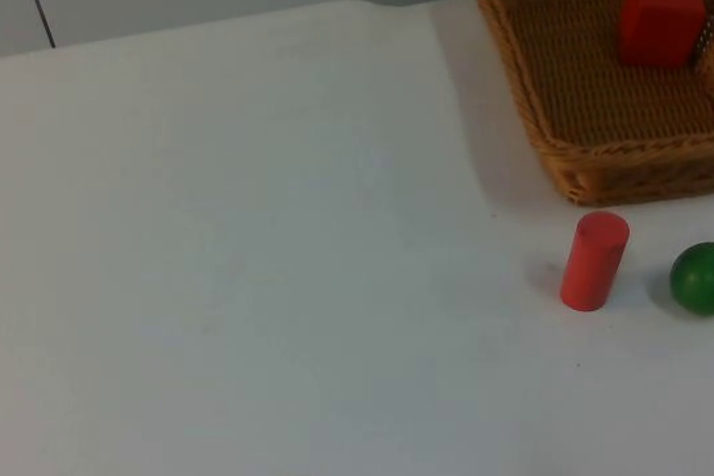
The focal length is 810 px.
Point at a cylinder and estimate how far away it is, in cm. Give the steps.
Location: (593, 260)
Opposite edges: (576, 310), (609, 213)
Size in the image = √((609 − 576)² + (310 − 213)²) = 102 px
Physical size ≈ 6.5 cm
Depth = focal length × physical size ÷ size in the image = 810 × 6.5 ÷ 102 = 51.6 cm
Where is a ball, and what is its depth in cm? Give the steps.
Location: (709, 276)
Opposite edges: (710, 241), (710, 315)
Size in the image = 315 − 241 = 74 px
Physical size ≈ 4.4 cm
Depth = focal length × physical size ÷ size in the image = 810 × 4.4 ÷ 74 = 48.2 cm
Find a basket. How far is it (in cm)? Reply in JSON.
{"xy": [647, 162], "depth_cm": 53.4}
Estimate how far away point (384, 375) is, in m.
0.48
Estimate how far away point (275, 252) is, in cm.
55.2
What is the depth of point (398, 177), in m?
0.59
